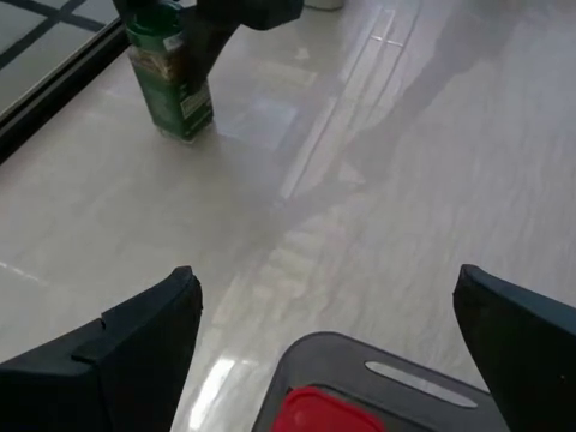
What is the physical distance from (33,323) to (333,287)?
218 millimetres

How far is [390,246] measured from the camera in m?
0.312

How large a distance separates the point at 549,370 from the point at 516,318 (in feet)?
0.037

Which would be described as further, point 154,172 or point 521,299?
point 154,172

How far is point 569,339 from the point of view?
0.216 feet

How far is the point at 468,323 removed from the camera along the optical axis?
3.81 inches

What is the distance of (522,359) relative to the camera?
77mm

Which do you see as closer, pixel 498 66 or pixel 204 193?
pixel 204 193

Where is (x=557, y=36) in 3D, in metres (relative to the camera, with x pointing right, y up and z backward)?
(0.322, 0.214, -0.458)

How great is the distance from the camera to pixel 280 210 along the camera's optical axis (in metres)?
0.327

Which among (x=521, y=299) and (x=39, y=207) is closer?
(x=521, y=299)

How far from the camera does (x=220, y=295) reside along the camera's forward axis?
28.8cm

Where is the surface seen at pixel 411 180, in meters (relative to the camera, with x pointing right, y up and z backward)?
(0.110, 0.031, -0.346)

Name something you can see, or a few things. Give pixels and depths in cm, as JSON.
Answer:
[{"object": "green-lidded jar", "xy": [171, 73], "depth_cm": 28.8}]

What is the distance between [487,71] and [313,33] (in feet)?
0.651

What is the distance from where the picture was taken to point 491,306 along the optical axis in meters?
0.087

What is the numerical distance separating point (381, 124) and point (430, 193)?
0.088m

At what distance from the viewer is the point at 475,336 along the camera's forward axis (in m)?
0.094
